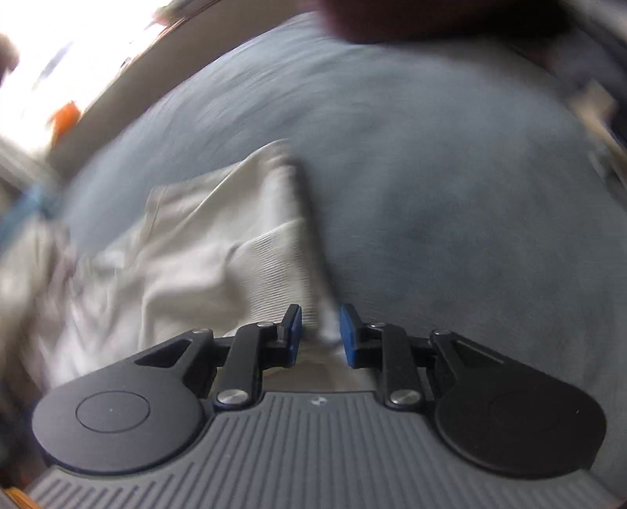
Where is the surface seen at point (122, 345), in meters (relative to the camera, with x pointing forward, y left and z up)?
(0.238, 0.200, -0.102)

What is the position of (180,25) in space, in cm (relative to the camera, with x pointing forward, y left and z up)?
(96.5, 64.5, 101.9)

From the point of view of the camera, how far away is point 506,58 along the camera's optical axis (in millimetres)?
232

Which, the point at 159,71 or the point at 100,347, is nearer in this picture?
the point at 100,347

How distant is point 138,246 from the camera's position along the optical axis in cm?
30.1

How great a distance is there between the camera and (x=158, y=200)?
316 millimetres

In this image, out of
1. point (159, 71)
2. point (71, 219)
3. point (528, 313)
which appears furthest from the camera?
point (159, 71)

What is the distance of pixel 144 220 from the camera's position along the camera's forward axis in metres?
0.314

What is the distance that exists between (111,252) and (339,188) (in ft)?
1.131

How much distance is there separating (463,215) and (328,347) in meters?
0.117

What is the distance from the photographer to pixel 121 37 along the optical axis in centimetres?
123.7

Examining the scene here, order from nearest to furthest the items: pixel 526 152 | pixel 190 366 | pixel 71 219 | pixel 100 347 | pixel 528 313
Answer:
pixel 190 366
pixel 528 313
pixel 526 152
pixel 100 347
pixel 71 219

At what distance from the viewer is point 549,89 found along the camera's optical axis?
0.618ft

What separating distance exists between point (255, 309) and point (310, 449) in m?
0.147

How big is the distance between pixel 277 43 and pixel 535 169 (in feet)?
1.830

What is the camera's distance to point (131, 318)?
250mm

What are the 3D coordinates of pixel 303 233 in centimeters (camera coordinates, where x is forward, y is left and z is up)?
(19.7, 1.1, 0.7)

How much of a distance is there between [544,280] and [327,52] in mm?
421

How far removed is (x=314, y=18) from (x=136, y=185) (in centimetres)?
52.2

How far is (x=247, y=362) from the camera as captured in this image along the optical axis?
71 millimetres

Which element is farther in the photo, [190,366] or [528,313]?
[528,313]

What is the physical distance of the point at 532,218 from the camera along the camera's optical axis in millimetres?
150
